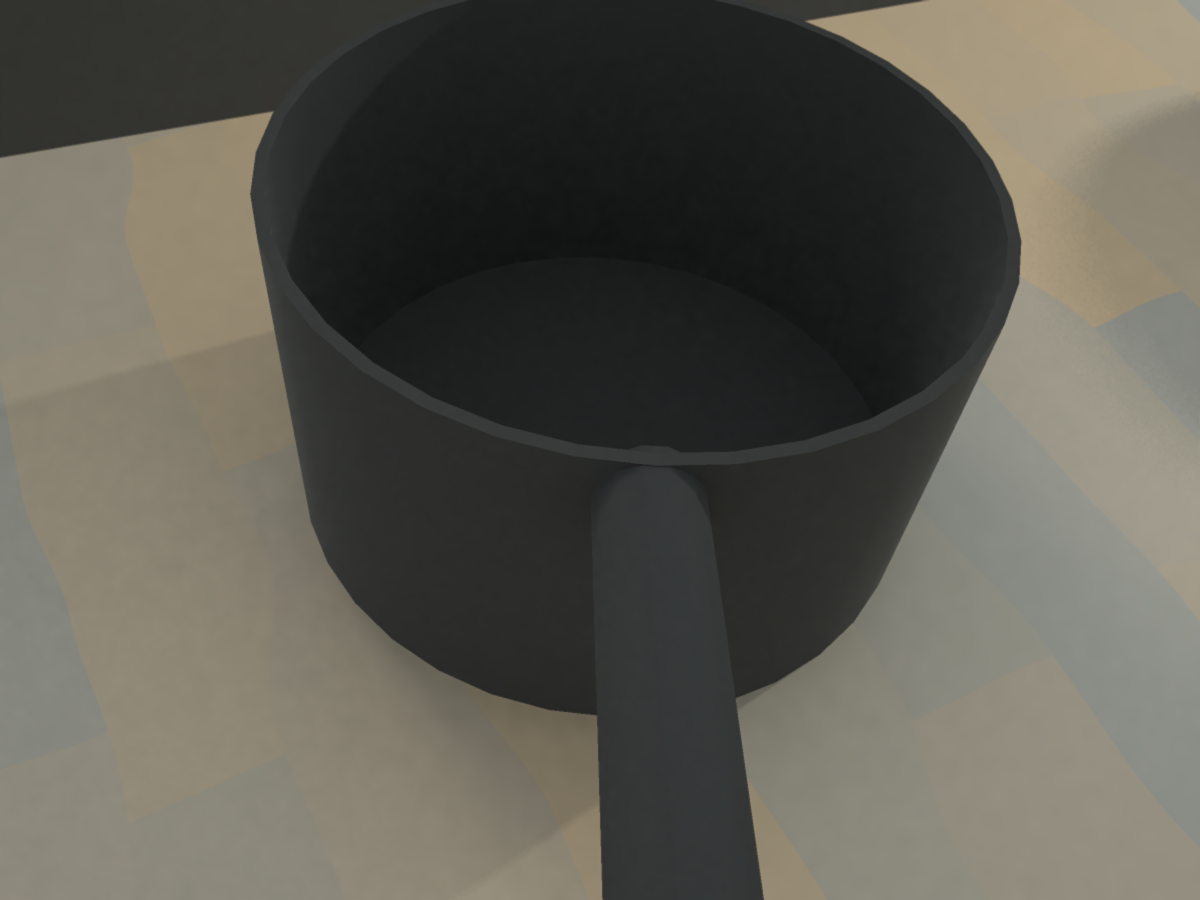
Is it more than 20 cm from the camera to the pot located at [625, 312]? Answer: yes
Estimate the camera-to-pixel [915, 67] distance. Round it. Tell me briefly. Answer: Depth: 50 cm.
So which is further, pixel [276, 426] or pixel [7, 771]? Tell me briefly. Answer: I'd go with pixel [276, 426].
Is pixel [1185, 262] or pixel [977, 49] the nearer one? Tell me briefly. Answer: Pixel [1185, 262], it seems.
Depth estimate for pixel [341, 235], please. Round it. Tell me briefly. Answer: I'd estimate 34 cm.
